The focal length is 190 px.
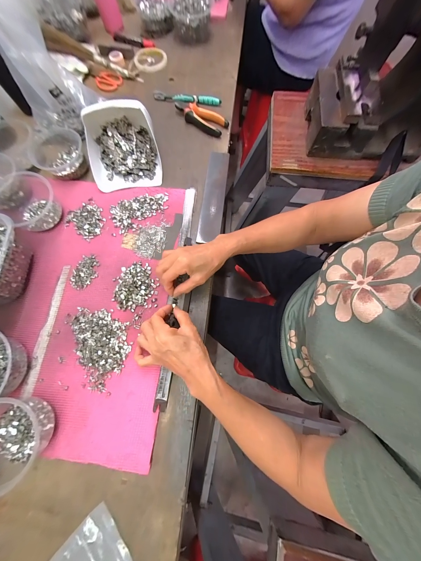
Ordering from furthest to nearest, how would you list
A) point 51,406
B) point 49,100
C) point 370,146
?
point 370,146
point 49,100
point 51,406

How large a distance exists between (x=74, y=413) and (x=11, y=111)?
78.6 centimetres

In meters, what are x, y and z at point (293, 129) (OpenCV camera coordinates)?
(0.236, -0.431, 0.550)

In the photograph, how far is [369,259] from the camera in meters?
0.253

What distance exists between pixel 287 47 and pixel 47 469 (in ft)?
4.675

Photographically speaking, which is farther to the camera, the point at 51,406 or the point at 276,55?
the point at 276,55

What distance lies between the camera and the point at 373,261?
0.814 feet

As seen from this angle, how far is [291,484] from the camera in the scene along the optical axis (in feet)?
0.844

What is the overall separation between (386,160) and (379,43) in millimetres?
225

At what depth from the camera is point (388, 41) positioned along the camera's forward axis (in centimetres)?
36.9

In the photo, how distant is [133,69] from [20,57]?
0.358 metres

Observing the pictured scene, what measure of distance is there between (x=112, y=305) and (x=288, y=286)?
46.7cm

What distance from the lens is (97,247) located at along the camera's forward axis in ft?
1.320

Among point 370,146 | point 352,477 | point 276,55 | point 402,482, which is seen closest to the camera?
point 402,482

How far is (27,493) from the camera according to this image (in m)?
0.296

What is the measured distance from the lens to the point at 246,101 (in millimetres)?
1376

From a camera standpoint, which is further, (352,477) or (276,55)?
(276,55)

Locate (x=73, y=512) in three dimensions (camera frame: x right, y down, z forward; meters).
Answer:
(-0.207, 0.350, 0.291)

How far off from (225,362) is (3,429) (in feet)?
2.728

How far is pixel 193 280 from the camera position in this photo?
328mm

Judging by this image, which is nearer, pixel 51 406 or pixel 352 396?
pixel 352 396

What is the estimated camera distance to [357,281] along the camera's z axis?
0.860 feet

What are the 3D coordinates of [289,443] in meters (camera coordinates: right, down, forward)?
(0.111, 0.228, 0.270)
